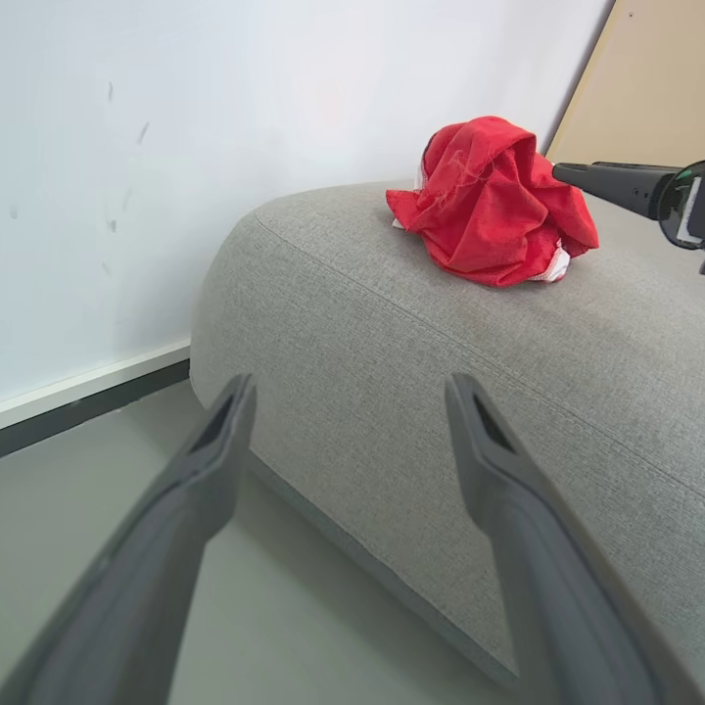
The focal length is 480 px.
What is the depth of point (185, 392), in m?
0.680
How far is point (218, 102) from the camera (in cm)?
51.0
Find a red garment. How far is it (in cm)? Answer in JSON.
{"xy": [492, 213], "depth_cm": 36.5}
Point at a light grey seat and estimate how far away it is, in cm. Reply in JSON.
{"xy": [618, 355], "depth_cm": 36.4}
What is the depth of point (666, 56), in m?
0.967
